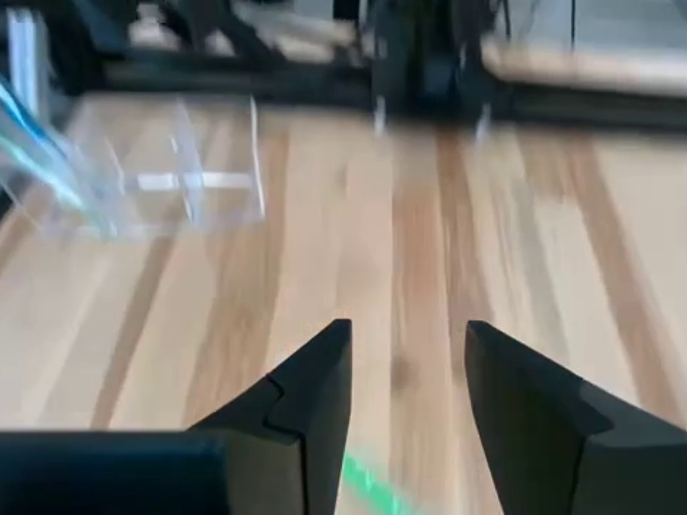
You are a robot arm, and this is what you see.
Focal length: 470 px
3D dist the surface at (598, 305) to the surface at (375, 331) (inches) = 7.1
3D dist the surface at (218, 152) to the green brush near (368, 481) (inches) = 12.6
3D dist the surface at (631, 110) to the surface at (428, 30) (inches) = 10.0
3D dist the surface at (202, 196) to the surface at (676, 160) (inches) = 18.8
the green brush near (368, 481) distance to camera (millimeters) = 275
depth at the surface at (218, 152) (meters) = 0.449
